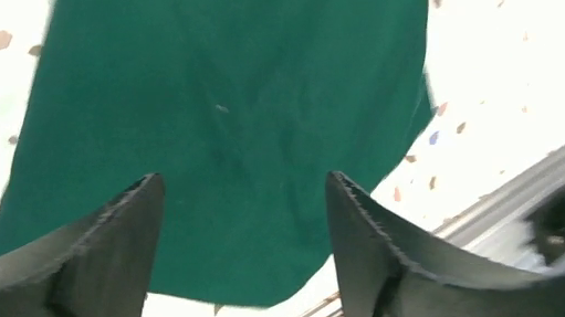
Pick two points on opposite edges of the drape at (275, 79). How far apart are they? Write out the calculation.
Actual span ≈ 29.9 cm
Edge pixels: (51, 15), (428, 123)
Span in the image = √((428 − 51)² + (123 − 15)²) = 392 px
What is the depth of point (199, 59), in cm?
27.5
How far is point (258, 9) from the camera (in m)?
0.286
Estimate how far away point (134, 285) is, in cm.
11.3
